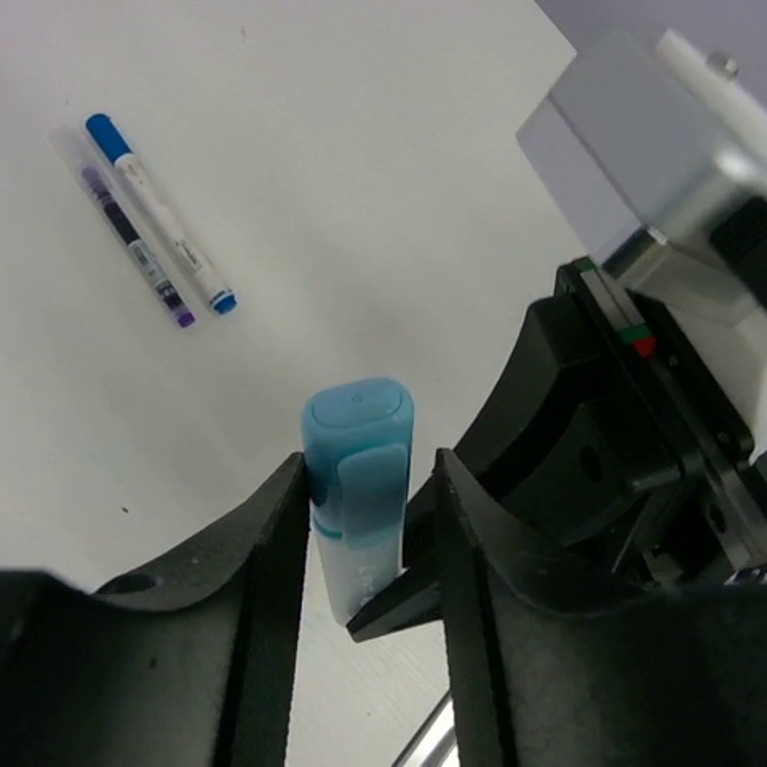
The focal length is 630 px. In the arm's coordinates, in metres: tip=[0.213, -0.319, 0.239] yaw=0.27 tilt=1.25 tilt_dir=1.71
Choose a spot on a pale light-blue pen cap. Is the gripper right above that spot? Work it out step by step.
Pale light-blue pen cap: at (358, 456)
Going straight down, the gripper lands at: (367, 464)
Gap right in the picture ≈ -0.009 m
Gap up in the picture ≈ -0.004 m
Picture right, in the arm's axes = (cos(yaw), sin(yaw)) = (cos(0.27), sin(0.27)) = (0.964, 0.267)
Picture up, in the arm's axes = (-sin(yaw), cos(yaw)) = (-0.267, 0.964)
Move = gap right * picture right + gap up * picture up = -0.009 * (0.964, 0.267) + (-0.004) * (-0.267, 0.964) = (-0.008, -0.006) m
New position = tip + move = (0.213, -0.319) + (-0.008, -0.006) = (0.205, -0.325) m
Distance to move = sqrt((-0.008)^2 + (-0.006)^2) = 0.010 m
Lined up (within 0.02 m)? 0.010 < 0.02, so yes
